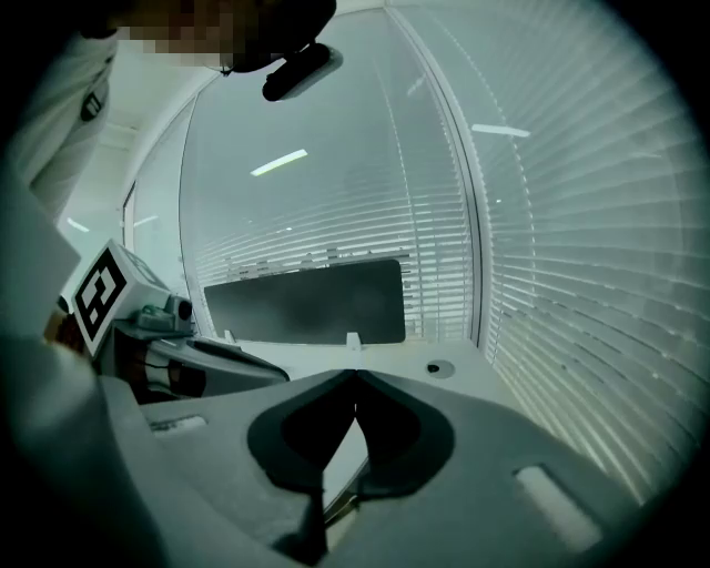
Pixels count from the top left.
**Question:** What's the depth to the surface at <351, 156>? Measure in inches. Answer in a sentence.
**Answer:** The distance from the camera to the surface at <351, 156> is 16.3 inches.

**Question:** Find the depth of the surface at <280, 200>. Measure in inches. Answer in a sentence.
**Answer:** Seen from the camera, the surface at <280, 200> lies at a depth of 18.8 inches.

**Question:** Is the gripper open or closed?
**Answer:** The gripper is closed, with its fingertips together.

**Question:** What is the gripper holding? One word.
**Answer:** Nothing

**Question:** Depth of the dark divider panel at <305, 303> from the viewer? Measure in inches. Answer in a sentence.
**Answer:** The photo places the dark divider panel at <305, 303> at a depth of 18.5 inches.

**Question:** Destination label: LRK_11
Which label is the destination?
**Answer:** The destination label is LRK_11.

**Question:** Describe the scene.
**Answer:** A fisheye view shows a light-coloured surface beside large windows with white horizontal blinds, with a dark rectangular panel standing at its far edge. On the left, a person in a white top is partly visible near a device carrying a white cube with a black-and-white square marker. Dark gripper fingers are in the foreground.

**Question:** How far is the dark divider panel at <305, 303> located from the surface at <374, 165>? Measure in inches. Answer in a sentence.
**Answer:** The vector from the dark divider panel at <305, 303> to the surface at <374, 165> has a length of 17.0 inches.

